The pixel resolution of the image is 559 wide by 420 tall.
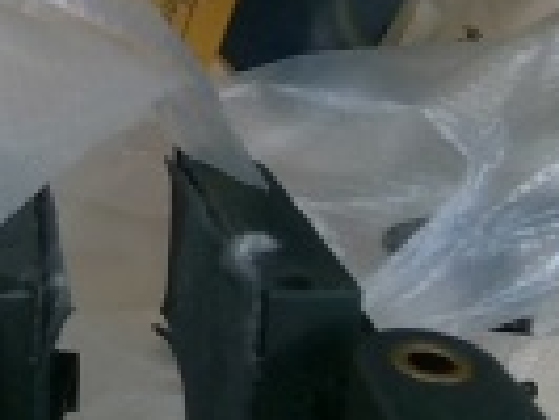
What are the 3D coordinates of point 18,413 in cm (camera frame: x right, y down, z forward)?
(-2.2, 1.8, 7.7)

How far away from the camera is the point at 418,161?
7.03 inches

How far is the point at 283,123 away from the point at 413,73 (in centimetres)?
3.0

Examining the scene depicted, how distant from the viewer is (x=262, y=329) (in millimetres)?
78

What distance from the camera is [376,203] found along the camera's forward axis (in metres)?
0.174

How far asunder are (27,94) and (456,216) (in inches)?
3.67

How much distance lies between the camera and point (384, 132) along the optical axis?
0.179 m

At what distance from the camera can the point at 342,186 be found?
17.3cm

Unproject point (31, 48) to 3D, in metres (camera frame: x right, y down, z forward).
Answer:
(-0.030, -0.020, 0.109)

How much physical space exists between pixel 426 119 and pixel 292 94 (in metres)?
0.026

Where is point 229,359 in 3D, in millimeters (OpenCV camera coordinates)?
(-5, 13, 83)

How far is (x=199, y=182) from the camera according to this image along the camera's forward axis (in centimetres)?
9.7

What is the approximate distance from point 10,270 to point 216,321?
20 mm

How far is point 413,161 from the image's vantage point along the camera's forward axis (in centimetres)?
17.8

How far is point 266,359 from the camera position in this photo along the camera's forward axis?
0.258 ft

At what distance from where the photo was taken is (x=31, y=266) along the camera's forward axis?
81mm
